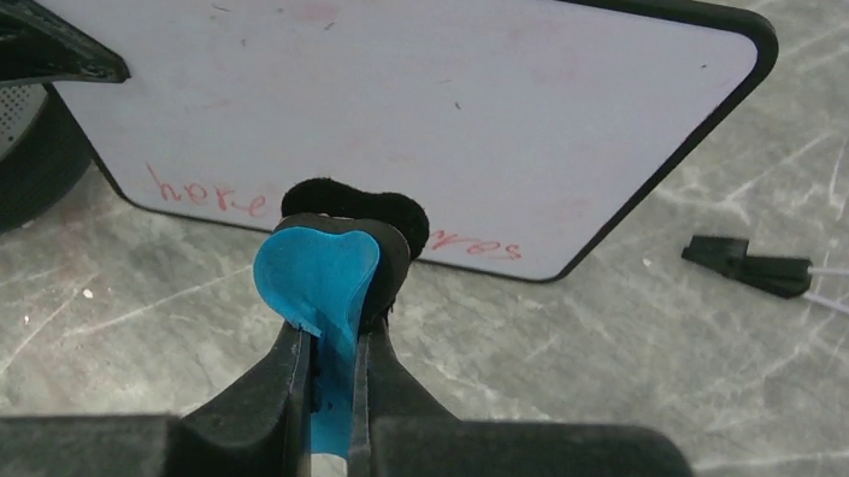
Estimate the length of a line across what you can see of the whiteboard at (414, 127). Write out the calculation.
Physical size ~ 30.8 cm
Edges: (80, 122), (706, 132)
Size in pixels = sqrt((706 - 80)**2 + (132 - 122)**2) = 626 px
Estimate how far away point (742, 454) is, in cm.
32.1
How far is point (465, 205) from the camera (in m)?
0.291
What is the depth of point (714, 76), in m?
0.188
